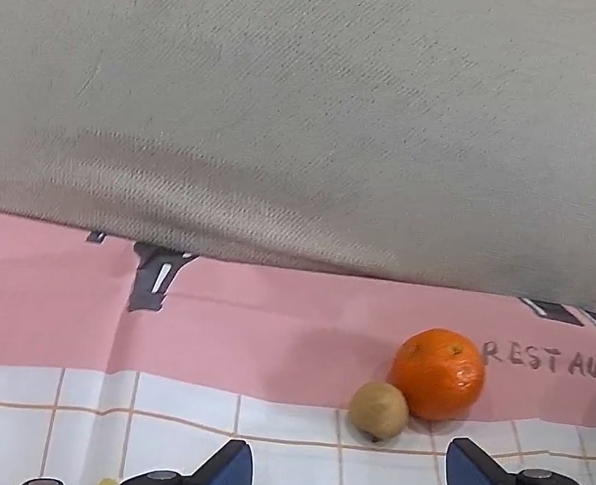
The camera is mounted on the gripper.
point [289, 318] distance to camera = 28.6cm
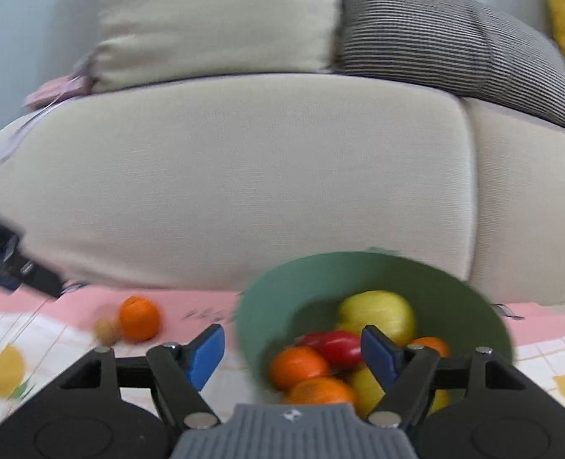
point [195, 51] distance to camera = 40.7cm
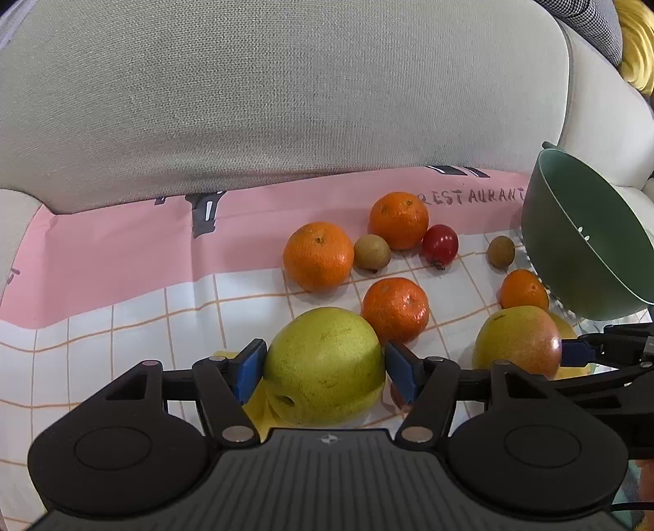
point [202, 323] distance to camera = 18.1cm
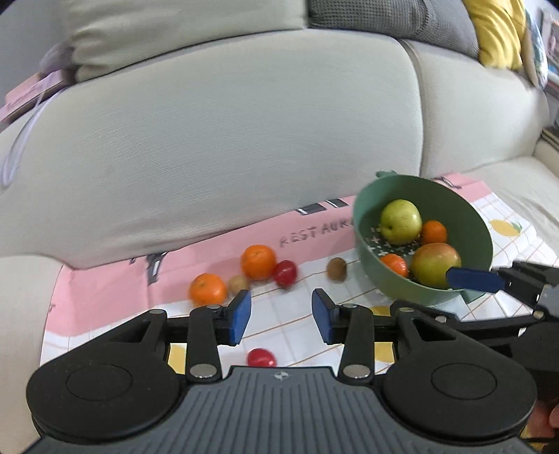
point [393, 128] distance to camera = 42.7cm
